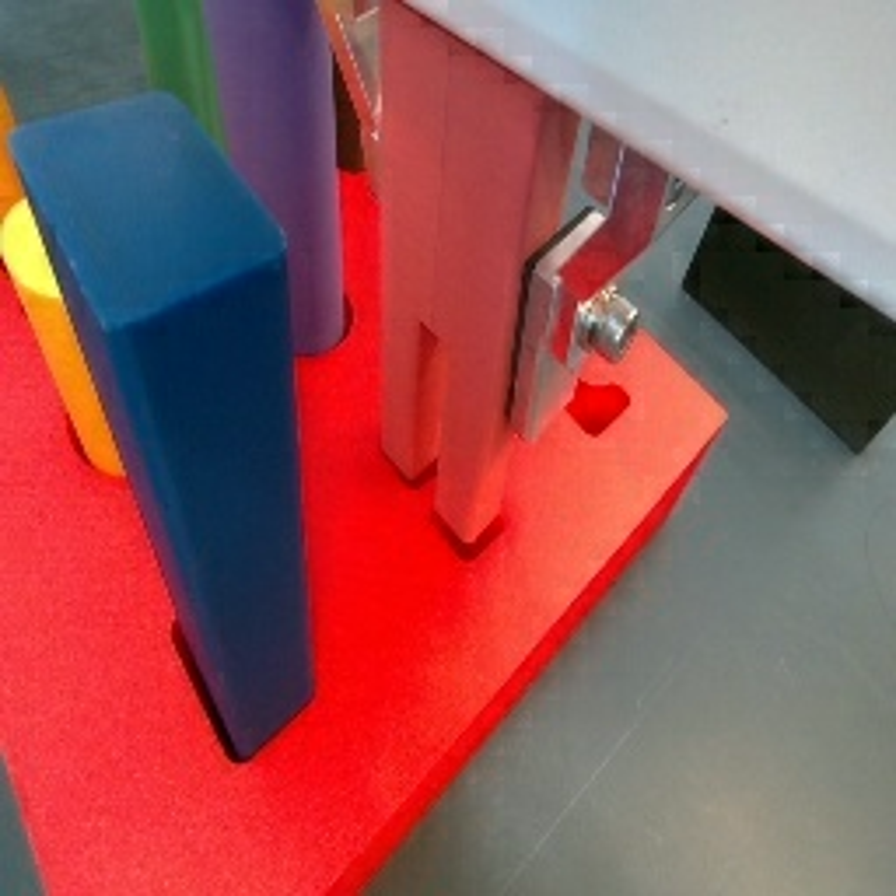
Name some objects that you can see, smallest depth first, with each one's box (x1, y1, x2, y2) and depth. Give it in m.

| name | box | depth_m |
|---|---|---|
| blue rectangular block | [10, 94, 312, 756] | 0.061 |
| yellow cylinder | [0, 200, 122, 476] | 0.135 |
| purple cylinder | [203, 0, 343, 354] | 0.144 |
| green block | [136, 0, 228, 147] | 0.189 |
| black plastic part | [686, 210, 896, 452] | 0.282 |

